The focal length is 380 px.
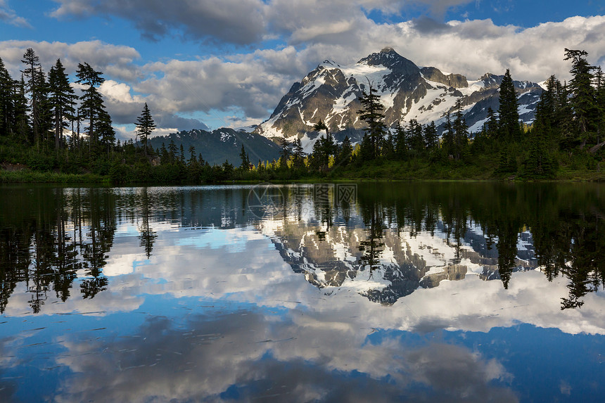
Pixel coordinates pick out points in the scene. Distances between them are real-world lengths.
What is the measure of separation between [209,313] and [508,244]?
13.6m

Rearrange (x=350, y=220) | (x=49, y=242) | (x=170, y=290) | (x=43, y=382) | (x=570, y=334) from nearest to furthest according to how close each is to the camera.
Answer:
(x=43, y=382), (x=570, y=334), (x=170, y=290), (x=49, y=242), (x=350, y=220)

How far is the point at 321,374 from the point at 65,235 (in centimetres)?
1844

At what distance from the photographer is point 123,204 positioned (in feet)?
129

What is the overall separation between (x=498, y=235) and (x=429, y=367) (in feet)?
47.4

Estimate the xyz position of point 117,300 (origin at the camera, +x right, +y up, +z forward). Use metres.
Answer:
(-5.00, -2.69, 10.19)

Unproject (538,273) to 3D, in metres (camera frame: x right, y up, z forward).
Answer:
(7.60, -2.31, 12.11)

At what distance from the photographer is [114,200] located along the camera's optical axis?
4450cm

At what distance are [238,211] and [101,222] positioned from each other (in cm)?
1132

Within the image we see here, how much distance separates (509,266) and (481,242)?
14.0 feet

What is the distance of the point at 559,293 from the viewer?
1025 cm

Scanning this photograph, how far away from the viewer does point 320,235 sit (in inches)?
792

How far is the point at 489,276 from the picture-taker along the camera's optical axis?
12.1 m

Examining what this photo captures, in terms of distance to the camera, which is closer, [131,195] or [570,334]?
[570,334]

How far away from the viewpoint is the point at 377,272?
1264cm

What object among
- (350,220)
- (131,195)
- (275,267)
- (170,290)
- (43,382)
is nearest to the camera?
(43,382)

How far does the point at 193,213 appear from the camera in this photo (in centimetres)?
3181

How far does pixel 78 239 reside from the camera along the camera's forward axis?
19.0 metres

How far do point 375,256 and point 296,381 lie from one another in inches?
367

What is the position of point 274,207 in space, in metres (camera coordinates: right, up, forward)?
(-2.80, -0.62, 36.97)

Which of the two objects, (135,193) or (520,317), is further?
(135,193)

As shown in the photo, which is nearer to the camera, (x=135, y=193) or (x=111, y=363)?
(x=111, y=363)

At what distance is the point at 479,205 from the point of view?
111ft
